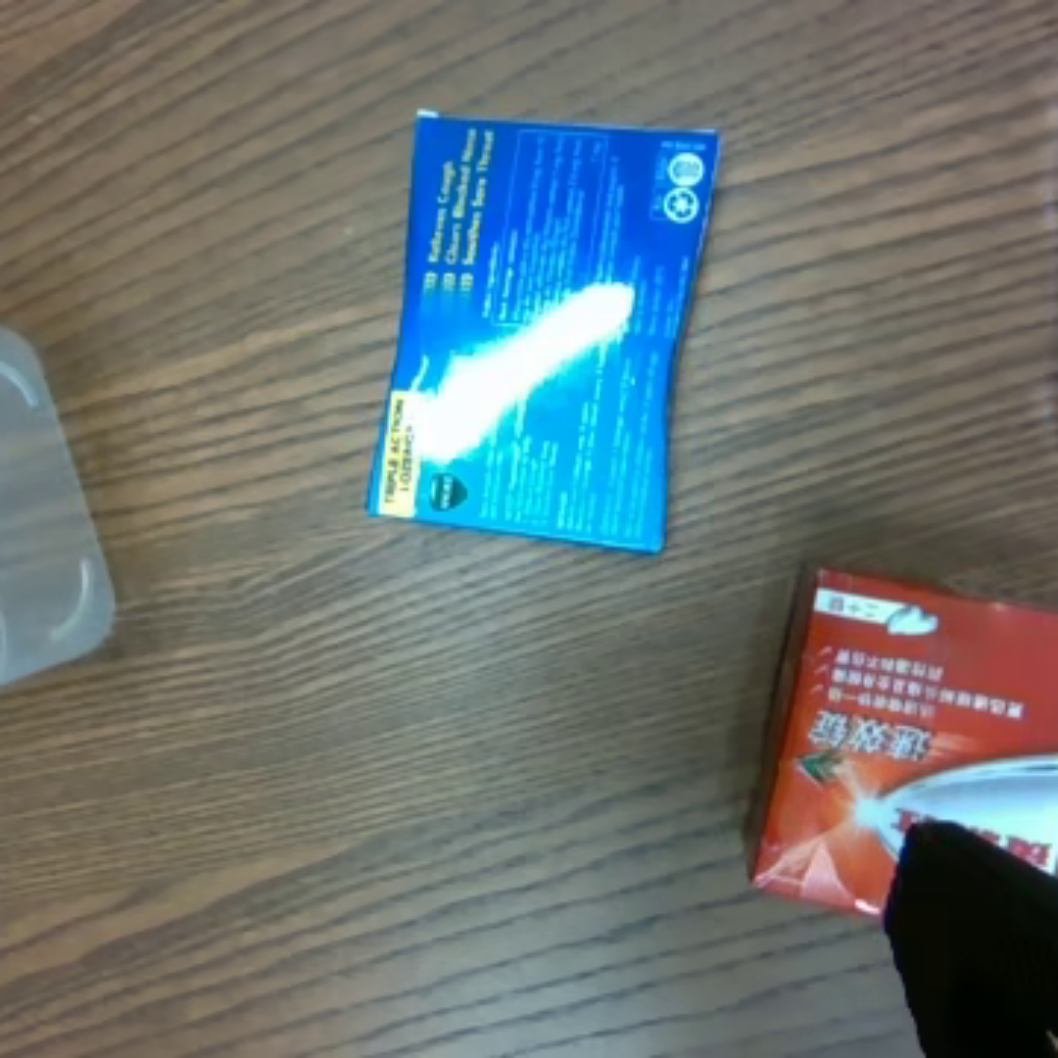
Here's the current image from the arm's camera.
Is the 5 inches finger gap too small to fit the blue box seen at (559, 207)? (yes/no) no
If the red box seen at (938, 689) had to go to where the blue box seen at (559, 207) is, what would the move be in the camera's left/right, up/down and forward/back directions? left: 3.6 inches, up: 4.9 inches, forward: 0.7 inches
